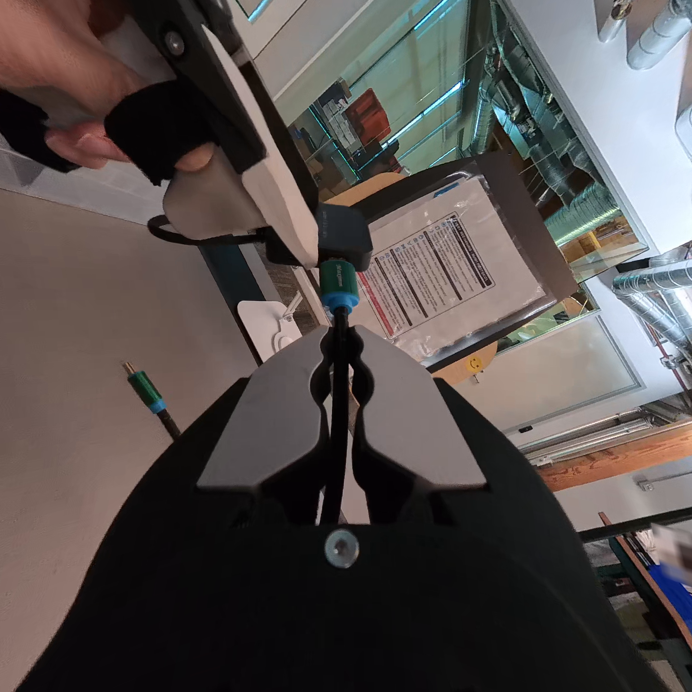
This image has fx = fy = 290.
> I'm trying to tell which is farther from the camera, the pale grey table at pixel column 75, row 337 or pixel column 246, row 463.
the pale grey table at pixel column 75, row 337
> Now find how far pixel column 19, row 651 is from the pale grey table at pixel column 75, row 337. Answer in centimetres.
22.2 centimetres
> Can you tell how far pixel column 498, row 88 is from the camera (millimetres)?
3439 millimetres
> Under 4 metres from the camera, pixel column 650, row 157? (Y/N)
Y
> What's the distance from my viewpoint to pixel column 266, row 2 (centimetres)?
235.2 centimetres
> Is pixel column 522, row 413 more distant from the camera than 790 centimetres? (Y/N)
N
